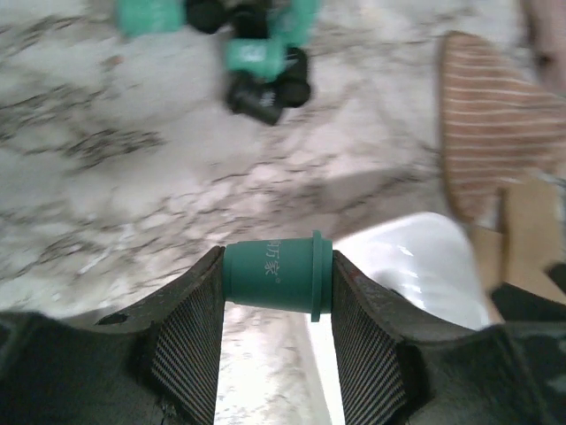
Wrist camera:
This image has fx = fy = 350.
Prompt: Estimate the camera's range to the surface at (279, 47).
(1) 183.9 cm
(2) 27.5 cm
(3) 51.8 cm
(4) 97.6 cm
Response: (2) 27.5 cm

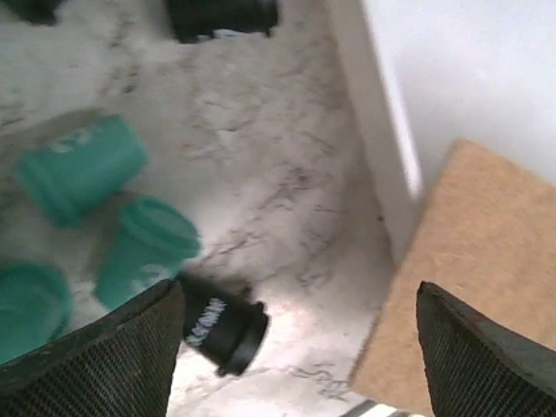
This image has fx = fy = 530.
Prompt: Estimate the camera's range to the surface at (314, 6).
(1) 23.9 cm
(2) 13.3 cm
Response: (1) 23.9 cm

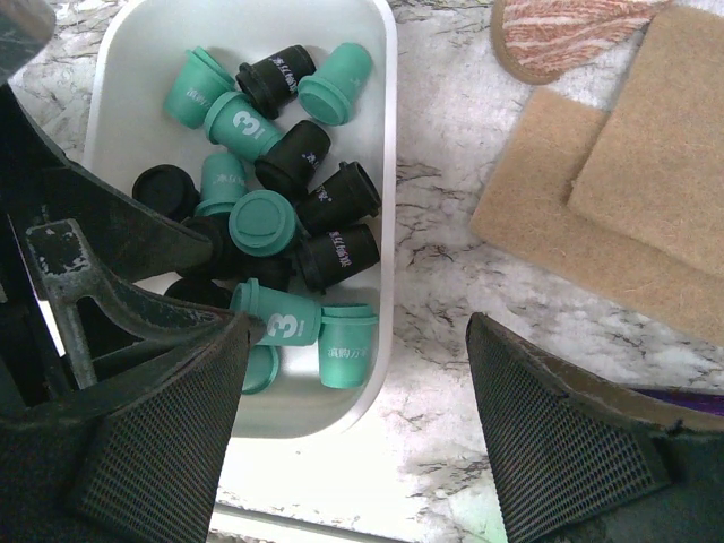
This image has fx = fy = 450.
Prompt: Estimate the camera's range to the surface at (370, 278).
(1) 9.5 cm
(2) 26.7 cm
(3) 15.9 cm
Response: (2) 26.7 cm

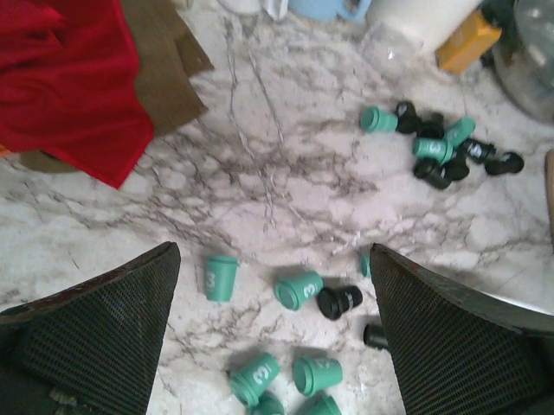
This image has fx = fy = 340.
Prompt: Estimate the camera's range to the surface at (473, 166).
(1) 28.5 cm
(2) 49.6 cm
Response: (2) 49.6 cm

